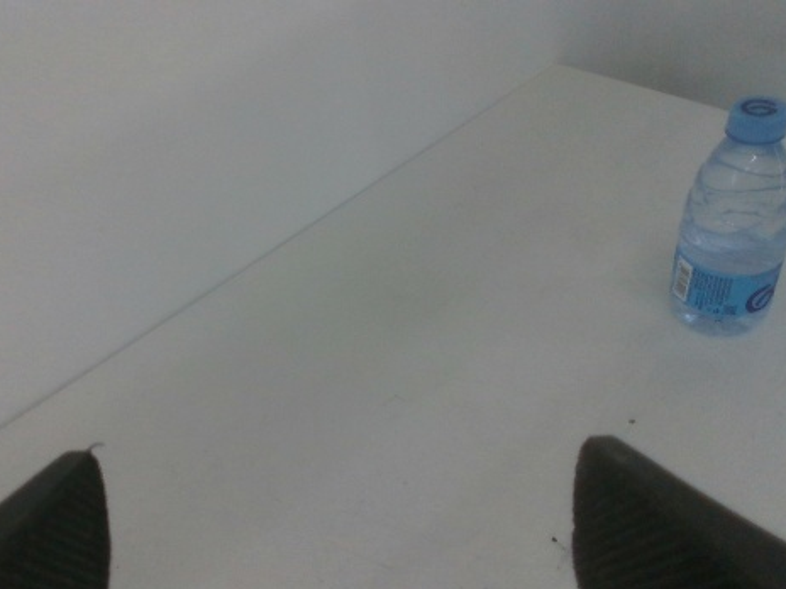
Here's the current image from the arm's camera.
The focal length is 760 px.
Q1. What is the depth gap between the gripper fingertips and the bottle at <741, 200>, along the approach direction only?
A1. 0.356 metres

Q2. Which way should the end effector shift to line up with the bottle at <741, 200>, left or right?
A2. right

